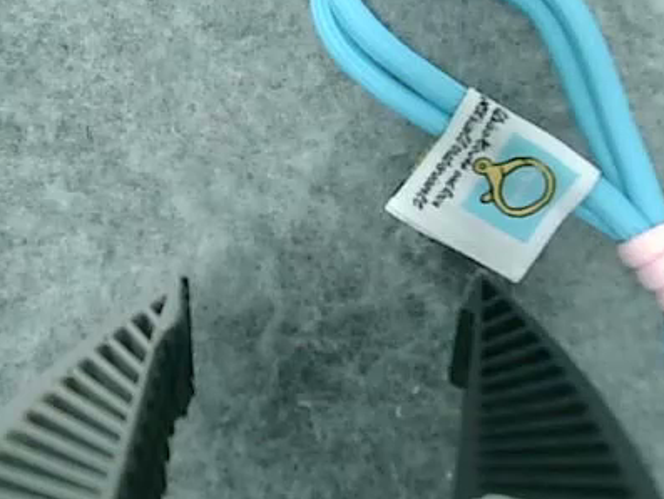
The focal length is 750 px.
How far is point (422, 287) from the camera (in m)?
0.14
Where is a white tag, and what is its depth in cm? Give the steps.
Pixel: (499, 181)
Edge pixels: (434, 147), (552, 232)
Size in the image = √((552 − 434)² + (232 − 147)²) = 145 px
Physical size ≈ 2.7 cm
Distance = focal length × physical size / size in the image = 750 × 2.7 / 145 = 14.0 cm
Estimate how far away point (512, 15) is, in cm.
15.3
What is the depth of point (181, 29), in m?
0.15
